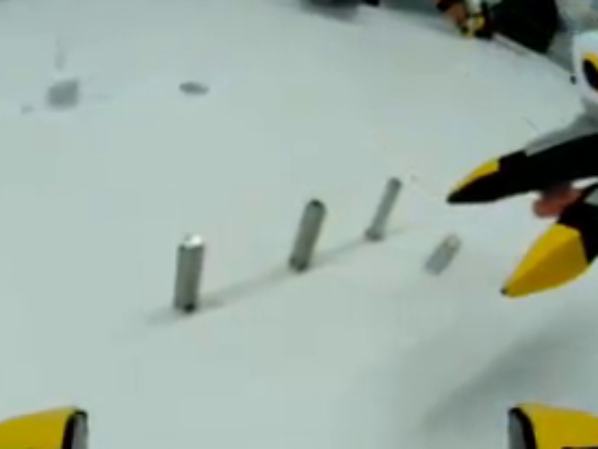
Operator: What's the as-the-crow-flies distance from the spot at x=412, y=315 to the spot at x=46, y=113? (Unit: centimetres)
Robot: Around 41.4 centimetres.
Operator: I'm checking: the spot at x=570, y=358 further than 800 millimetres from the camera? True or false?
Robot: False.
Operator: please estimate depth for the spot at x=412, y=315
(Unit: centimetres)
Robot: Around 32.9 centimetres.
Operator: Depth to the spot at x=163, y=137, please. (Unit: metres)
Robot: Around 0.444 metres.
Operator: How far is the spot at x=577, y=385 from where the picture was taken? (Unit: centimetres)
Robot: Around 30.0 centimetres.
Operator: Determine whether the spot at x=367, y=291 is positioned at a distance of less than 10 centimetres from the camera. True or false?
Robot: False.
